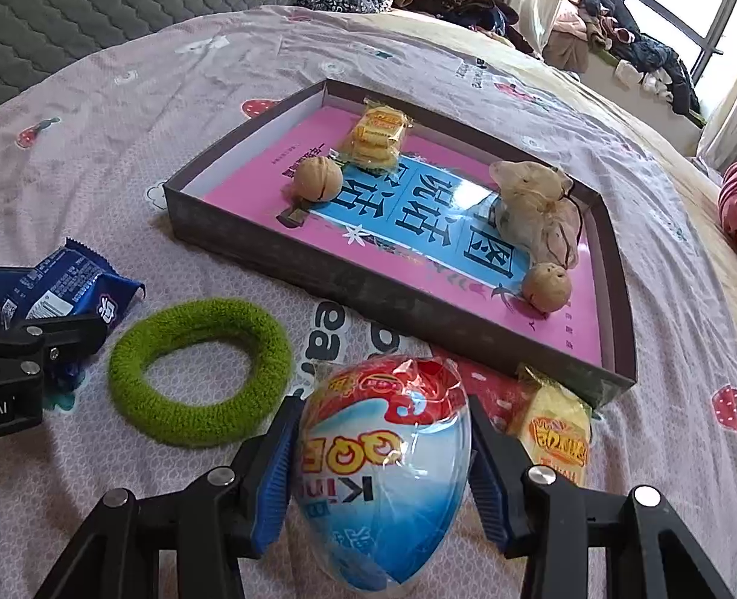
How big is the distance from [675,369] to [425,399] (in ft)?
0.866

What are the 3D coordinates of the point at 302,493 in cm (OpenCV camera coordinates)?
(-1.7, 4.8, 8.3)

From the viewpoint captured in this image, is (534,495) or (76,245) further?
(76,245)

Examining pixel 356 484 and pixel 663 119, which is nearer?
pixel 356 484

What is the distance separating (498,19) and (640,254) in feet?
5.635

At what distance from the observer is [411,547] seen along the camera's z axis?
0.070 metres

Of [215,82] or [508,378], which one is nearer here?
[508,378]

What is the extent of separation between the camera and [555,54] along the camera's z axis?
1.801m

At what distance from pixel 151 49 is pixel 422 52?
0.468m

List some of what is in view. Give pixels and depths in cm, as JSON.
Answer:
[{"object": "wrapped egg", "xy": [384, 467], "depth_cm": 7.6}, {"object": "tray", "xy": [387, 304], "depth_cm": 18.9}]

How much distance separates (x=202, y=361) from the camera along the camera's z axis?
0.159 m

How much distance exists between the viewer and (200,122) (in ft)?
0.946

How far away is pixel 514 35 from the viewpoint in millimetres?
1539

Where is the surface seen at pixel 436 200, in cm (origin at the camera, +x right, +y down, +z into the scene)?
(5.2, -7.6, 27.5)

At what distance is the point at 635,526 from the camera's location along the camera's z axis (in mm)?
49

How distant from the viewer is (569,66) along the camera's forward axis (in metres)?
1.845

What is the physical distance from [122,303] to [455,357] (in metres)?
0.175

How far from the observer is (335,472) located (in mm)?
78
